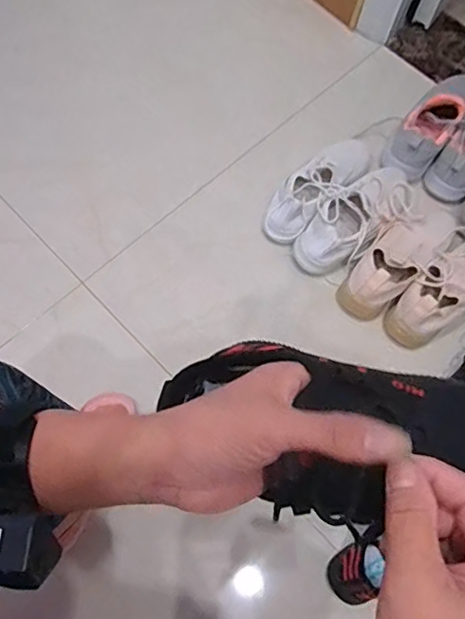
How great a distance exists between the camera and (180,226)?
98.0cm

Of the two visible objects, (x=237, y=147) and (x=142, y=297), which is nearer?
(x=142, y=297)

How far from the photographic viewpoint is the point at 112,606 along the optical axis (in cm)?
72.1

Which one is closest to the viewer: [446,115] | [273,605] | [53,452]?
[53,452]

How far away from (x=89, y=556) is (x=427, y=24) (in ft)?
3.78

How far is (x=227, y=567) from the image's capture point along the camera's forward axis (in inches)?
29.72

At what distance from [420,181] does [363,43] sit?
0.34m

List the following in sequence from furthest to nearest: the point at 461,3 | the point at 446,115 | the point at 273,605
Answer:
the point at 461,3, the point at 446,115, the point at 273,605

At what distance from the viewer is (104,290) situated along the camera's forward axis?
0.93 metres

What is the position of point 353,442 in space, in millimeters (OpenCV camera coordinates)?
(52, 60, 245)

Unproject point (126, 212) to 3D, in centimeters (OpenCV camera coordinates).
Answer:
(-19.3, -16.6, 98.5)

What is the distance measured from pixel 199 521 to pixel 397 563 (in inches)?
23.23

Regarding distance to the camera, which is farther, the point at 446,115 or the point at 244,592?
the point at 446,115

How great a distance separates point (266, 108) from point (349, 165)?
0.22m

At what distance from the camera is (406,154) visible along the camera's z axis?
3.334 ft

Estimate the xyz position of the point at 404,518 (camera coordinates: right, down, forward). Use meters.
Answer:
(0.074, 0.093, 0.244)

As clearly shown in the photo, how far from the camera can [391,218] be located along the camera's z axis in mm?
968

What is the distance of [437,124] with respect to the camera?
3.327 feet

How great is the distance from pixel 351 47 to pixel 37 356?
85.7 centimetres

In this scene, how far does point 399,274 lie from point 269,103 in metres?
0.43

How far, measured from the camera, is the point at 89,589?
0.72 metres

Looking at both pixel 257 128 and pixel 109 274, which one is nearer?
pixel 109 274

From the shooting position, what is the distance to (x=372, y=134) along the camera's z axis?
3.598ft
